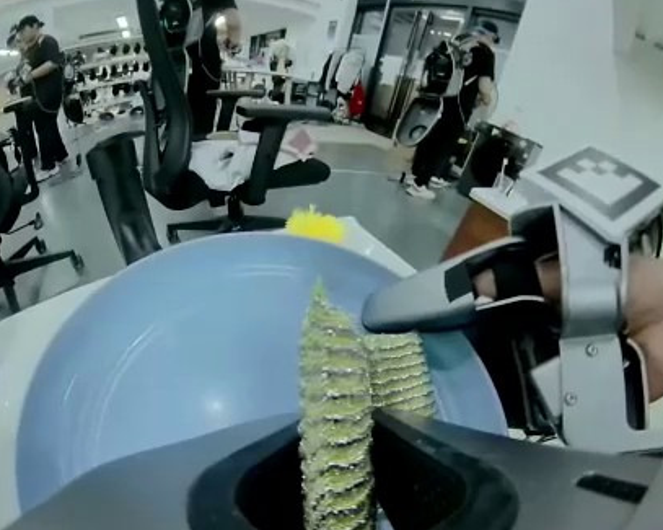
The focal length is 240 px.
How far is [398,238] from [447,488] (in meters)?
1.63

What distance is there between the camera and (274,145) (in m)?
0.61

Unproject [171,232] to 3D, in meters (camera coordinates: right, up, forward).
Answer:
(-0.729, 0.160, 1.023)

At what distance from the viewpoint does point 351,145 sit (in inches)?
122.99

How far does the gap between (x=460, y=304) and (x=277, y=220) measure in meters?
1.11

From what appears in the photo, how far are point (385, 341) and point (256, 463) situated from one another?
83mm

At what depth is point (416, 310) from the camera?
0.13 metres

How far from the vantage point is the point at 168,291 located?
0.14 metres

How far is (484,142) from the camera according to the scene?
7.587 feet

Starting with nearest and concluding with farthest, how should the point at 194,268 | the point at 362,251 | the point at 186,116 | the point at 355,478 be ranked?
1. the point at 355,478
2. the point at 194,268
3. the point at 362,251
4. the point at 186,116

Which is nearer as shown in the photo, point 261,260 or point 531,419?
point 531,419

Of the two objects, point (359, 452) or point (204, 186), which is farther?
point (204, 186)

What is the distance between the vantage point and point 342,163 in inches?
98.44

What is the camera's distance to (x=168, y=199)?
660 mm

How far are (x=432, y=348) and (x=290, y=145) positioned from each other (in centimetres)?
66.8

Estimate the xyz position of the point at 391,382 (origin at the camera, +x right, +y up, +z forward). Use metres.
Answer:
(0.030, -0.059, 0.113)

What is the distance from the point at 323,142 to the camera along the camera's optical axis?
298.4 cm
